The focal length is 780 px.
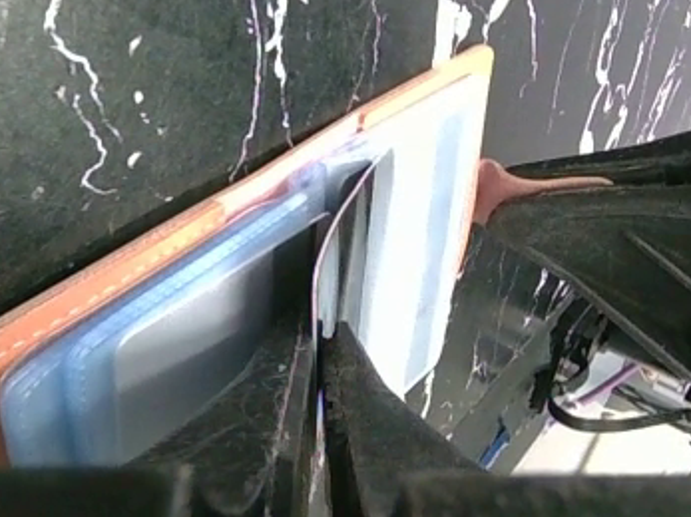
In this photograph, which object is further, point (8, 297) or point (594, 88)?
point (594, 88)

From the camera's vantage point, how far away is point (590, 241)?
21.7 centimetres

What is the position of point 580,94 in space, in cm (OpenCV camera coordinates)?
(8.7, -6.1, 28.9)

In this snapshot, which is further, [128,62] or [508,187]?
[508,187]

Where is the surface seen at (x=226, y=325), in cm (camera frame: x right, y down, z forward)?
(-2.1, 1.2, 13.7)

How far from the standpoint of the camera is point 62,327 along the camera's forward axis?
0.351ft

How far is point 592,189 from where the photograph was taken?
0.21 meters

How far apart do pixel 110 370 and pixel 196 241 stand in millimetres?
25

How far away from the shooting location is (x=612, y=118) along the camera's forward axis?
345 millimetres

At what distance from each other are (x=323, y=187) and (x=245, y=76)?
31mm

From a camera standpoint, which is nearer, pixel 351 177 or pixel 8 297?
pixel 8 297

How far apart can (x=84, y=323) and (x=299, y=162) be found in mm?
52

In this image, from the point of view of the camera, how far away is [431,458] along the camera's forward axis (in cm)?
8.4

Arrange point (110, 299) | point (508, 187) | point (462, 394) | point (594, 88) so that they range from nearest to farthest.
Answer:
point (110, 299)
point (508, 187)
point (594, 88)
point (462, 394)

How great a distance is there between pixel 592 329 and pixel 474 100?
1.038ft

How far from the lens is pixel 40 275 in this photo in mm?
105

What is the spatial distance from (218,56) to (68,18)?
0.03 m

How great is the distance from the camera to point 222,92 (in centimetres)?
12.1

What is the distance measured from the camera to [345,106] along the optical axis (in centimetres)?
15.4

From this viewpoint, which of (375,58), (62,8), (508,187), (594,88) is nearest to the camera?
(62,8)

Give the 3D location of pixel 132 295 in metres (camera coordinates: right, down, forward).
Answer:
(-0.031, 0.005, 0.115)

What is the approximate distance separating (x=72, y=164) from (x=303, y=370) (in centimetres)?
4.5

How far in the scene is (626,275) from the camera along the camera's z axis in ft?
0.73
